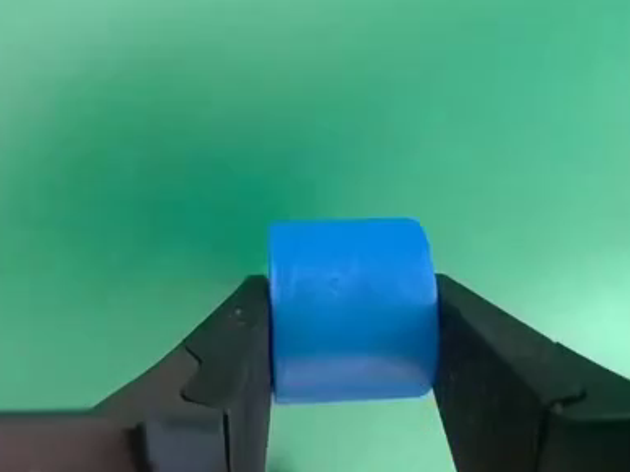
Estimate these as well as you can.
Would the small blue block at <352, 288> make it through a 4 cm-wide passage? Yep.
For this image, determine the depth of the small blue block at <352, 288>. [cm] 8.7
